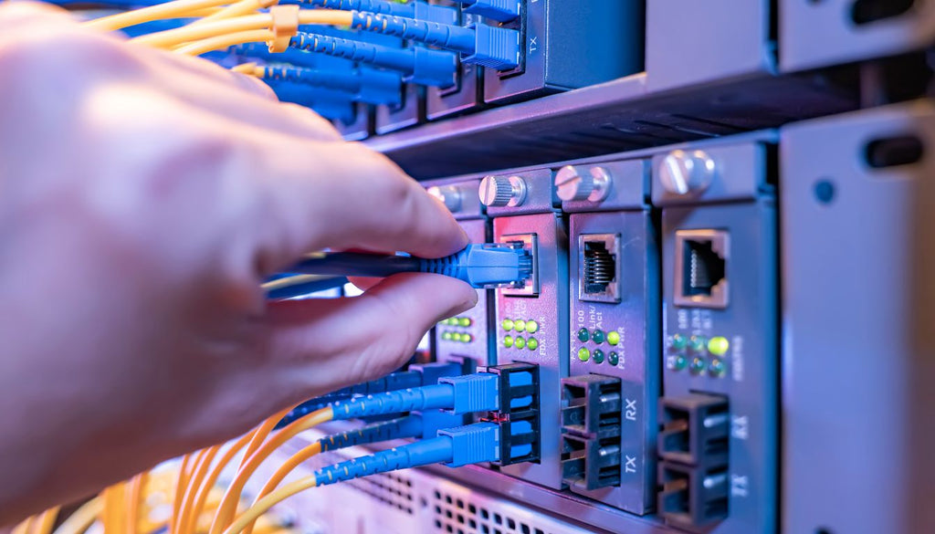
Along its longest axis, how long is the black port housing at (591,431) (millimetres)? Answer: Roughly 26 millimetres
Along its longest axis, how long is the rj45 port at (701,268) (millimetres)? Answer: Roughly 16 millimetres
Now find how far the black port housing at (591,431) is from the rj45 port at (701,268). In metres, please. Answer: Roughly 0.044 metres
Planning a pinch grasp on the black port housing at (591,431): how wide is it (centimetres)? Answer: Roughly 1.3 centimetres
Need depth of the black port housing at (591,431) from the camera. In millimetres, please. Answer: Roughly 246 millimetres
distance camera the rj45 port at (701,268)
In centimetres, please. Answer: Roughly 23.4 centimetres
